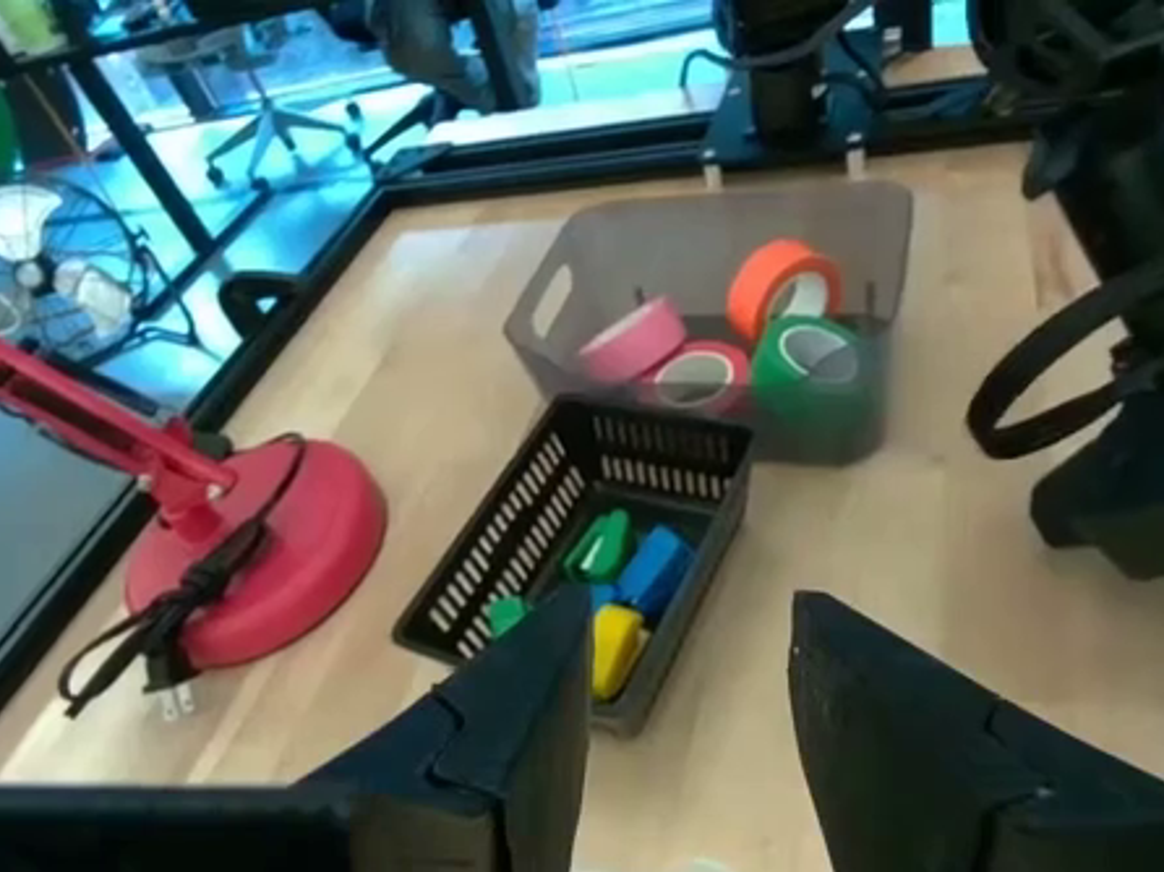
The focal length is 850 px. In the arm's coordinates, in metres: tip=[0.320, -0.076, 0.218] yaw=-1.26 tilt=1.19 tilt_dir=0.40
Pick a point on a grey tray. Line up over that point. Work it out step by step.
Grey tray: pixel (873, 223)
Where the gripper would land: below the image
Offset right in the image ≈ 0.107 m
Offset up in the image ≈ 0.373 m
Image right, in the arm's axes = (cos(yaw), sin(yaw)) = (cos(-1.26), sin(-1.26)) = (0.306, -0.952)
Image up, in the arm's axes = (-sin(yaw), cos(yaw)) = (0.952, 0.306)
Move = offset right × image right + offset up × image up = 0.107 × (0.306, -0.952) + 0.373 × (0.952, 0.306) = (0.388, 0.012) m
New position = tip + move = (0.320, -0.076) + (0.388, 0.012) = (0.708, -0.064) m
Length of the move = √(0.388² + 0.012²) = 0.388 m
Lined up before moving (within 0.02 m)? 0.388 ≥ 0.02, so no
